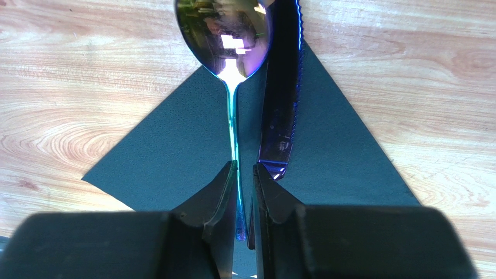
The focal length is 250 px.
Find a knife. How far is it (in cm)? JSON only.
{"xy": [281, 87], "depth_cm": 12.9}
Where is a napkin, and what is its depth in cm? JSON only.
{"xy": [174, 151], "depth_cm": 17.2}
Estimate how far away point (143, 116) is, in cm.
15.7
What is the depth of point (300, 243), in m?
0.036
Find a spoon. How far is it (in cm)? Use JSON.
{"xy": [224, 35], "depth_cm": 10.5}
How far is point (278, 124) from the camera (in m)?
0.143
